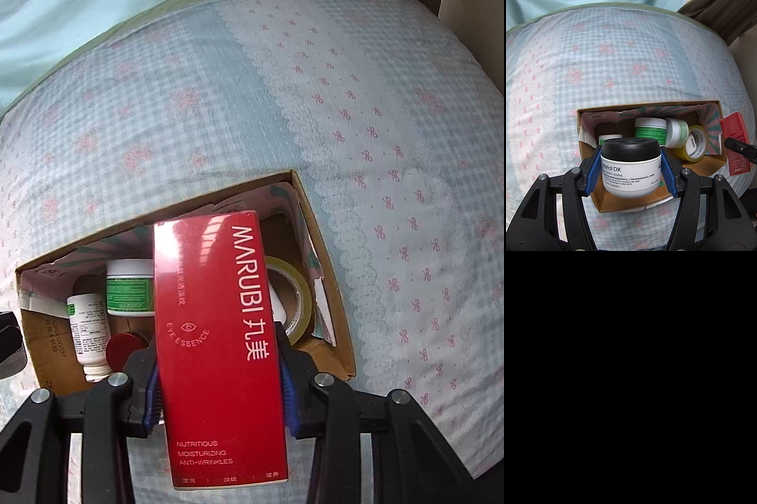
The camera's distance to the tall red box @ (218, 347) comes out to 77mm.
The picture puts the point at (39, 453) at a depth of 33mm.
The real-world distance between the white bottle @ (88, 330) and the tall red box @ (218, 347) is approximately 249mm.
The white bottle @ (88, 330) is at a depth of 247mm.
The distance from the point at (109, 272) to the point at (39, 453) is 228mm.
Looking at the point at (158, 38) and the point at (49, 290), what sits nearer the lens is the point at (49, 290).
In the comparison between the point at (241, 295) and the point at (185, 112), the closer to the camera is the point at (241, 295).
